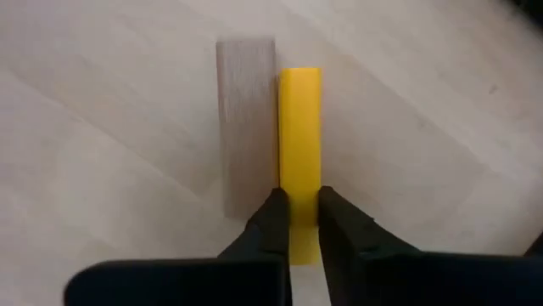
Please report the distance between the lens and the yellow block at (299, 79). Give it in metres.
roughly 0.106 metres
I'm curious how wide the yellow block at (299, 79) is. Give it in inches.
roughly 0.6 inches
